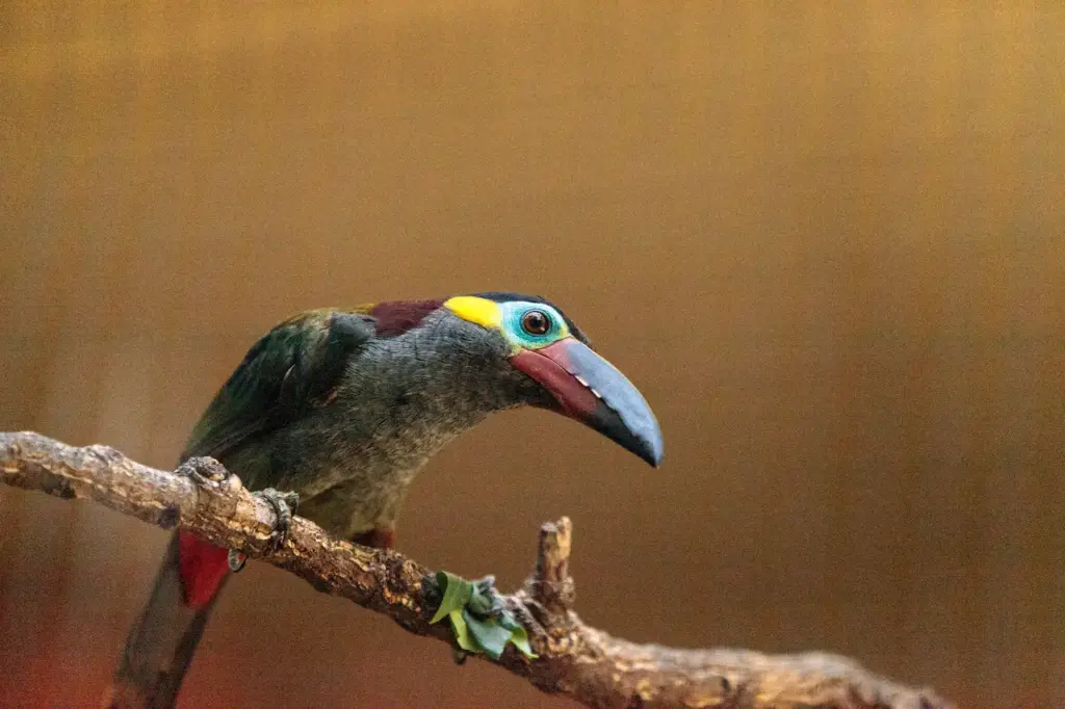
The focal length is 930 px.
Give me the depth of the colorful bird.
(1) 20.2 centimeters
(2) 40.1 centimeters

2

At what distance from the camera does the spot at pixel 325,228 appear?
(1) 265.1 centimeters
(2) 144.1 centimeters
(3) 42.5 centimeters
(4) 78.3 centimeters

3

How far is the spot at pixel 278,319 to the colorful bird @ 365,434?
(1) 6.8 centimeters
(2) 3.4 centimeters

1

Quick one: depth of the spot at pixel 79,64?
(1) 39.5 centimeters
(2) 25.5 centimeters

1

